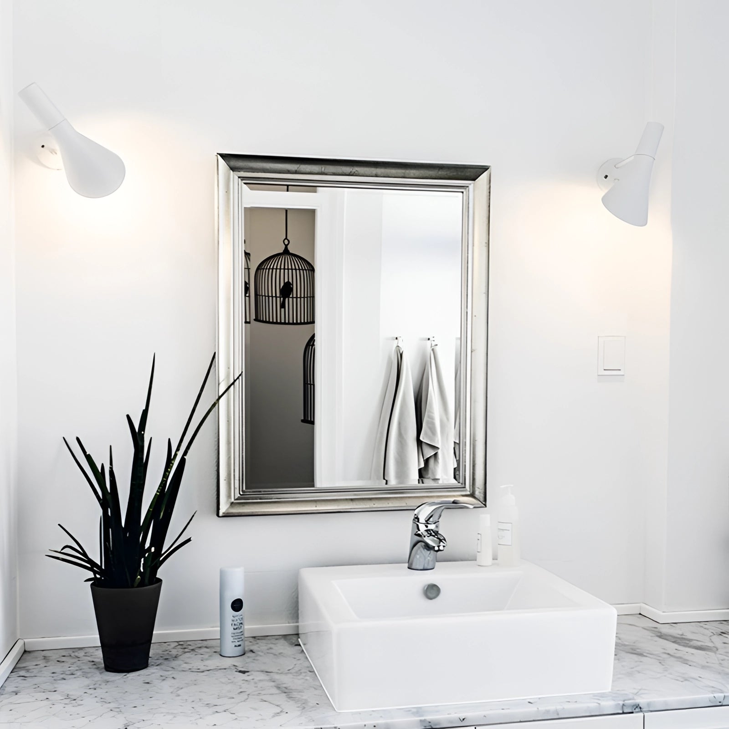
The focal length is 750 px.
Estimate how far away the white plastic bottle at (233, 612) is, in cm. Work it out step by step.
Endpoints: (232, 567), (232, 656)
Real span: about 16.8 cm
Span in the image = 656 - 567 = 89 px
Depth = focal length * real span / span in the image = 750 * 16.8 / 89 = 141.6 cm
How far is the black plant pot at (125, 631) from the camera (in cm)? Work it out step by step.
Endpoints: (127, 588), (127, 672)
Real span: about 14.9 cm
Span in the image = 672 - 588 = 84 px
Depth = focal length * real span / span in the image = 750 * 14.9 / 84 = 133.0 cm
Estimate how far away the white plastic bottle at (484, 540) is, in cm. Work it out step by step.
Endpoints: (484, 514), (484, 566)
Real span: about 10.8 cm
Span in the image = 566 - 514 = 52 px
Depth = focal length * real span / span in the image = 750 * 10.8 / 52 = 155.8 cm
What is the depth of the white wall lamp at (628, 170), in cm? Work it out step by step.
Endpoints: (650, 122), (632, 225)
Real span: about 21.3 cm
Span in the image = sqrt((650 - 632)^2 + (225 - 122)^2) = 105 px
Depth = focal length * real span / span in the image = 750 * 21.3 / 105 = 152.1 cm
